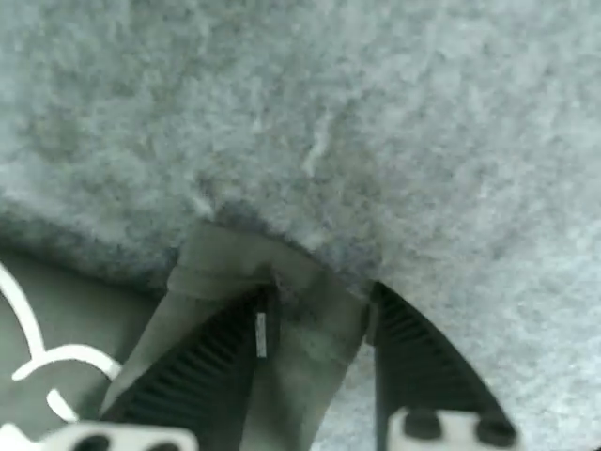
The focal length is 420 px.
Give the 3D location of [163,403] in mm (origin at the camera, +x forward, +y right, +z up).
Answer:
(85, -27, -35)

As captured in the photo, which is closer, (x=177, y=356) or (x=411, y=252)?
(x=177, y=356)

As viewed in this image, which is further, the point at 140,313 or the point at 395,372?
the point at 140,313

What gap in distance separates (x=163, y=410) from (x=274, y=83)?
7.1 cm

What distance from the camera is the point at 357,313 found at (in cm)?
12.1

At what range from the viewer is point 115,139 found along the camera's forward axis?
95 mm

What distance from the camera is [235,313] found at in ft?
0.361

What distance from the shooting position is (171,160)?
99mm

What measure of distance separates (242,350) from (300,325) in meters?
0.021

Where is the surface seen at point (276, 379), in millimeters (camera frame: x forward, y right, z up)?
(122, -6, -44)

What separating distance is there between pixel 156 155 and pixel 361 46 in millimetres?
51

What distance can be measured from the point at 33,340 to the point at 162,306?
38 millimetres

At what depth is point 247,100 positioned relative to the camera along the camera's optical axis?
0.093 m

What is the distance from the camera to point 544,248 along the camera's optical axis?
123 mm

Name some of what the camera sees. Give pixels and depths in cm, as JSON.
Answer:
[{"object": "dark green shirt", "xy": [281, 272], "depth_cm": 11.4}]

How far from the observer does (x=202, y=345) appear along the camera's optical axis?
10.1 cm

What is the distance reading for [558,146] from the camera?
106 mm

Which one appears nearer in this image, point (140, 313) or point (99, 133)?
point (99, 133)
